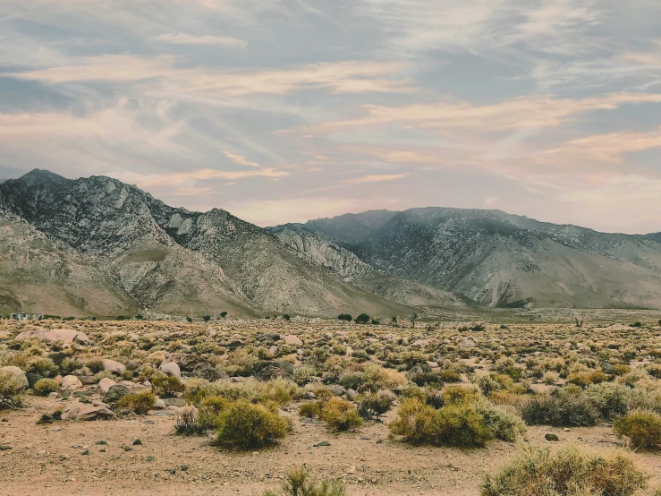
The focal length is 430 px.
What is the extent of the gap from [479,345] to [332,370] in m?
19.7

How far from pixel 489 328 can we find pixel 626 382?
182ft

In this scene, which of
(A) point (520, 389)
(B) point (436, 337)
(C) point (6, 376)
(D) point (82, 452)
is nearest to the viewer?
(D) point (82, 452)

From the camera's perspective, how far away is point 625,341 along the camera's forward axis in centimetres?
3772

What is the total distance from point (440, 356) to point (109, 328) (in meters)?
36.1

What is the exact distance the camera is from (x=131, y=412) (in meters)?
12.8

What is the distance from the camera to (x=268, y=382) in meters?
16.3

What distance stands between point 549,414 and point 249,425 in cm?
896

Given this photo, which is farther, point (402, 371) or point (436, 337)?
point (436, 337)

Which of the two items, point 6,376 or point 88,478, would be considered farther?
point 6,376

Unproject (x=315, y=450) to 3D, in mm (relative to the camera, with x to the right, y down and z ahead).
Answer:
(-357, 4761, 10148)

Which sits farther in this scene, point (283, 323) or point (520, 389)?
point (283, 323)

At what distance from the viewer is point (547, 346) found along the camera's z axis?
35.0 meters

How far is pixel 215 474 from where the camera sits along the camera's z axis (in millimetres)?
8516

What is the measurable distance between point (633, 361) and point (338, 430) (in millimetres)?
23713

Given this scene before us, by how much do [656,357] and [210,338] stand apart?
3269cm

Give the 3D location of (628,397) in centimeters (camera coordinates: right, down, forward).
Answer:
(945, 473, 1370)

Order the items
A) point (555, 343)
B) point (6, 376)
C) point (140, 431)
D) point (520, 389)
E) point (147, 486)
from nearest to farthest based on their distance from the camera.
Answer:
point (147, 486)
point (140, 431)
point (6, 376)
point (520, 389)
point (555, 343)

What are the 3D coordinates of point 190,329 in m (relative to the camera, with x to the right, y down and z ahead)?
(-15.42, 9.04, 47.72)

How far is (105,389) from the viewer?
15656mm

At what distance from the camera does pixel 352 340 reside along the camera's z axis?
38.2 m

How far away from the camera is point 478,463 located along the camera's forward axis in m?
9.50

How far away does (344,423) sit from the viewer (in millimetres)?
11828
